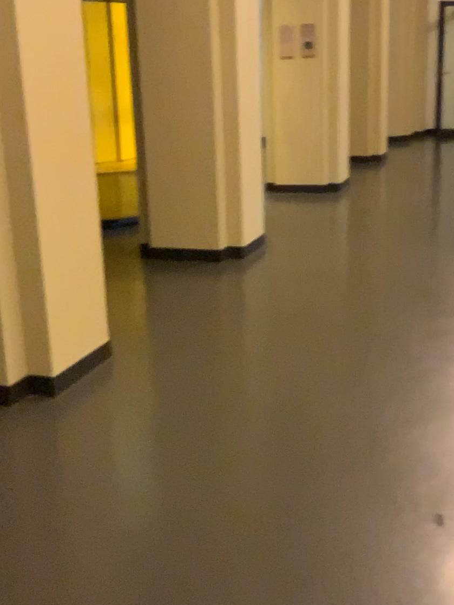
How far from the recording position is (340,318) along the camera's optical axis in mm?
4711

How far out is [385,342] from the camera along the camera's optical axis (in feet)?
14.1

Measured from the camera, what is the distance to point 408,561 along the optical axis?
247 centimetres

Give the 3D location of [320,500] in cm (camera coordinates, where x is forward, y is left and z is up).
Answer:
(282, -30, -64)

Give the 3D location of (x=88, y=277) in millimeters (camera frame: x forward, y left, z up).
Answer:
(4154, 658, 118)

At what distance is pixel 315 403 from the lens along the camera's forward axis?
3.63m

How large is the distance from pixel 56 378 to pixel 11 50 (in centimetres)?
142

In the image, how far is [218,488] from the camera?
2929mm

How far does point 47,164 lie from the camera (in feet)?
12.2

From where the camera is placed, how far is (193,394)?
148 inches

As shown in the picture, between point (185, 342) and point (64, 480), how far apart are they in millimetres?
1505

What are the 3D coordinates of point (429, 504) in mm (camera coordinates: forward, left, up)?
(2777, -647, -647)

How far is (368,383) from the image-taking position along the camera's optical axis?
3819 millimetres

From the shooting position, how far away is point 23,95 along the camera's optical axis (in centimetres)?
353
